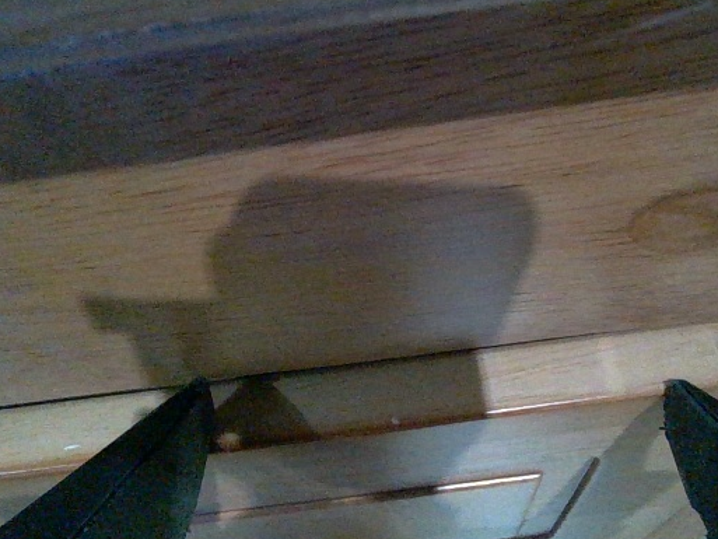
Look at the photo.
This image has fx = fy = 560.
(1) Give me the depth of the surface at column 442, row 538. Answer in cm.
Solution: 15.1 cm.
(2) Tell me how far into the scene the surface at column 153, row 416 sits, measured from the camera. Answer in cm.
Solution: 8.9 cm.
(3) What is the Euclidean distance between the surface at column 442, row 538 and the surface at column 338, row 55? Answer in cm.
Solution: 13.9 cm.
(4) What's the front-to-back distance from the surface at column 338, row 55 to the surface at column 184, row 367, relative to the camera? Answer in cm.
Solution: 4.5 cm.
(5) Can you tell me which is farther away, the surface at column 538, row 107 or the surface at column 13, row 332?
Solution: The surface at column 13, row 332.
(6) In this picture, how far from the camera is the surface at column 484, row 189? Answer in cm.
Solution: 6.6 cm.
